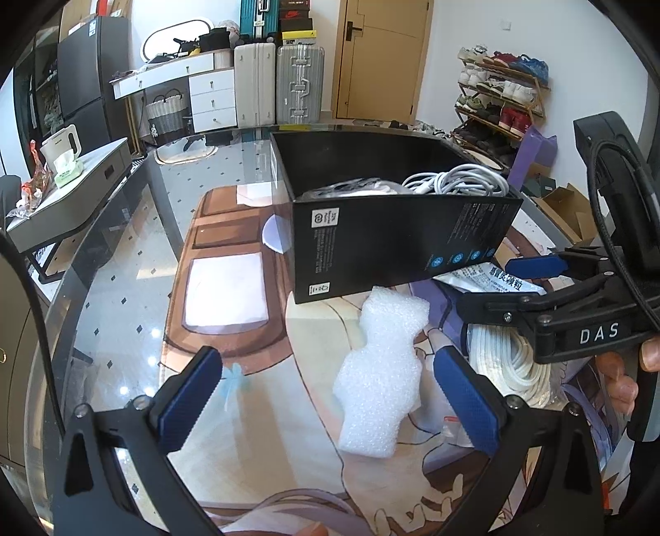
In camera coordinates, the black open box near x=396, y=243 has a depth of 15 centimetres.
With the surface at x=307, y=208 set to zero depth, the white printed pouch near x=491, y=280 sits at 6 centimetres.
Measured from the camera, the printed mat near x=231, y=280 is 17 centimetres away.
The depth of the shoe rack near x=499, y=107 is 113 centimetres.
The camera is separated from the surface at x=383, y=196 by 12 centimetres.
The surface at x=396, y=265 lies at roughly 16 centimetres from the camera.
Looking through the camera, the surface at x=246, y=64 is about 124 centimetres away.
The z-distance from the camera to the surface at x=197, y=126 is 152 centimetres.
